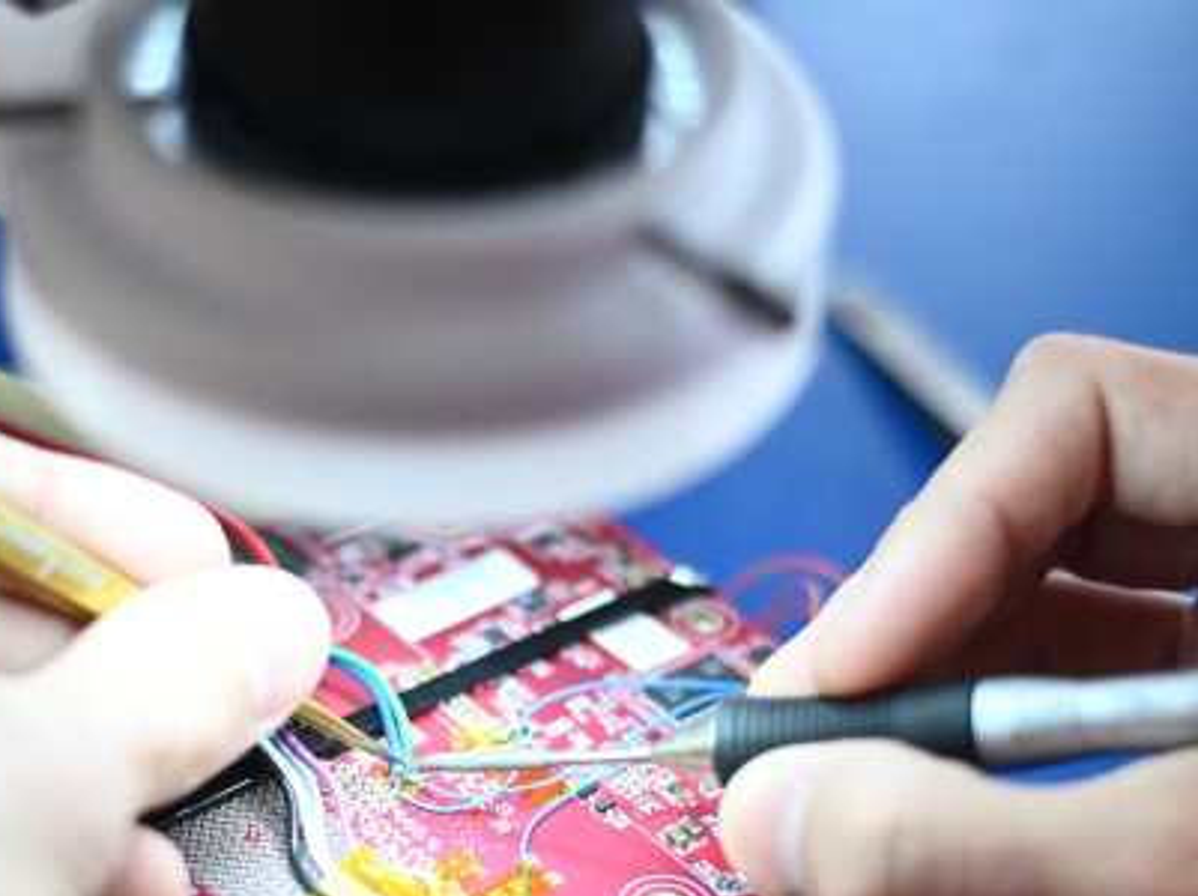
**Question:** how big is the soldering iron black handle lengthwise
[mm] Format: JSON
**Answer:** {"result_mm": 33}

